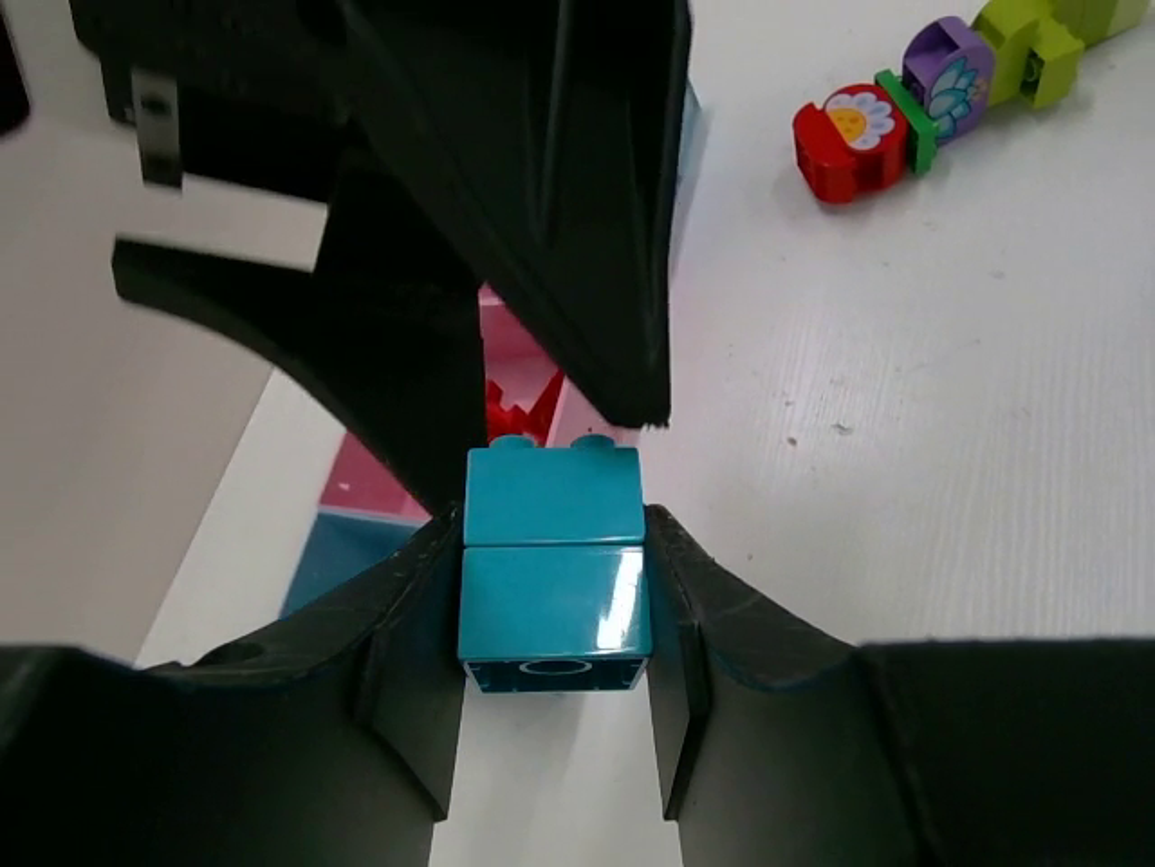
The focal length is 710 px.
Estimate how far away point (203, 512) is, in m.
0.61
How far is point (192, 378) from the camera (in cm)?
58.9
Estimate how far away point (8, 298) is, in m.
0.48
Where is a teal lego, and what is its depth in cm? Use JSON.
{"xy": [554, 604], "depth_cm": 11.6}
